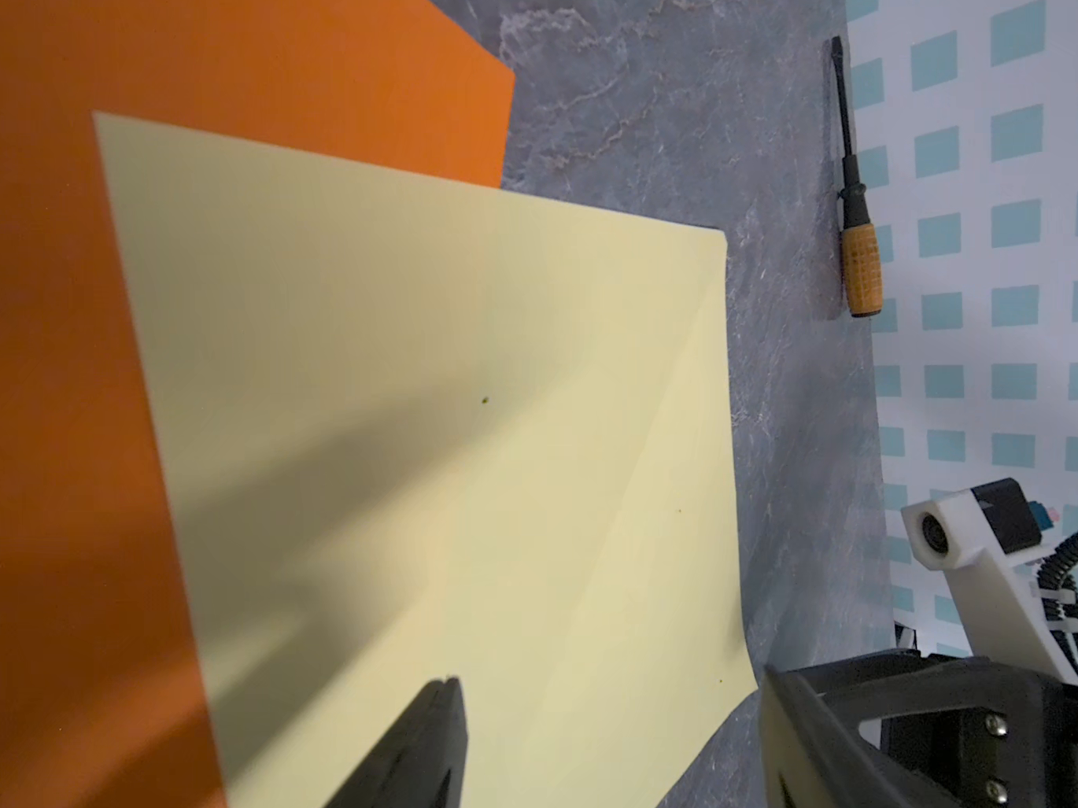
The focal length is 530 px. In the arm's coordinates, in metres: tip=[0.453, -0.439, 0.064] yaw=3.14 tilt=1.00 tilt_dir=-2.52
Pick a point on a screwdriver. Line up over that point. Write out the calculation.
Screwdriver: pixel (859, 260)
Going straight down, the gripper lands at: (456, 653)
Error right in the picture ≈ 0.292 m
Error up in the picture ≈ 0.154 m
Picture right, in the arm's axes = (cos(yaw), sin(yaw)) = (cos(3.14), sin(3.14)) = (-1.000, 0.002)
Picture up, in the arm's axes = (-sin(yaw), cos(yaw)) = (-0.002, -1.000)
Move = error right × picture right + error up × picture up = 0.292 × (-1.000, 0.002) + 0.154 × (-0.002, -1.000) = (-0.292, -0.153) m
Goal = tip + move = (0.453, -0.439) + (-0.292, -0.153) = (0.161, -0.592) m
Distance to move = √((-0.292)² + (-0.153)²) = 0.330 m
Lined up before the move (within 0.02 m)? 0.330 ≥ 0.02, so no
